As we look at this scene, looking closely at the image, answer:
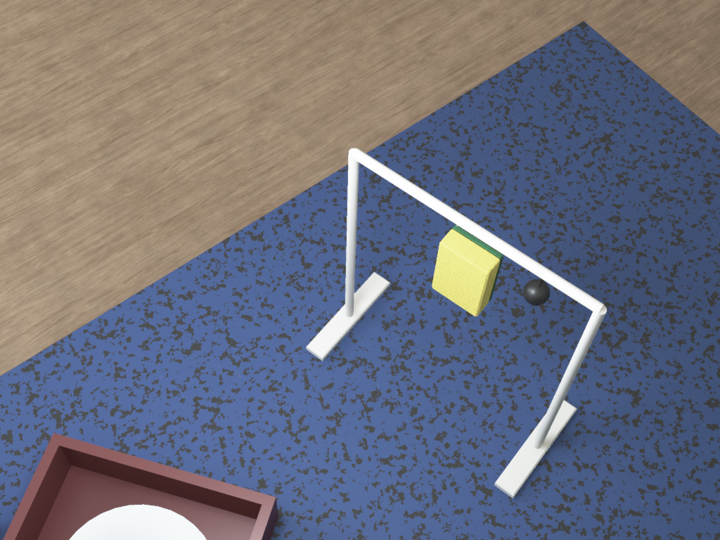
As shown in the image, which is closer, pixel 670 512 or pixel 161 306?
pixel 670 512

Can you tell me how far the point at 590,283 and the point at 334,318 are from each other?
0.391m

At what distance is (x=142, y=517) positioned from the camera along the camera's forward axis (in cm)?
124.2

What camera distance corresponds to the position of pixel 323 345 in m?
1.443

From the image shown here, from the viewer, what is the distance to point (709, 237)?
1569mm

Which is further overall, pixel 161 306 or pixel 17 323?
pixel 17 323

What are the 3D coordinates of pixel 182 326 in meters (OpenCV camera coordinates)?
(-0.257, 0.082, 1.467)

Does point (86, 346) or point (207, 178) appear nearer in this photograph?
point (86, 346)

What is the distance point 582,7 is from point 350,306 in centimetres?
162.7

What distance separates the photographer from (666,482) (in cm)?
136.3

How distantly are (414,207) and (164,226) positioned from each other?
92.9cm

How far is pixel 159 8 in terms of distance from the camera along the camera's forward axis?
2.700 meters

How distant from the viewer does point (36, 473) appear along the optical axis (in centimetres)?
127.1

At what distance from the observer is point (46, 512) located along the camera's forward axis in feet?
4.290

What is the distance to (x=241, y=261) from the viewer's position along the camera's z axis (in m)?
1.527

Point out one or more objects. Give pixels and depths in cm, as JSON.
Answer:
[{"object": "sponge", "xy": [466, 270], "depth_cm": 110.7}]

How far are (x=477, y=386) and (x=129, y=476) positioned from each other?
1.609 ft

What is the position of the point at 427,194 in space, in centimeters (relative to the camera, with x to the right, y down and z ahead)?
(7.4, -8.3, 111.1)
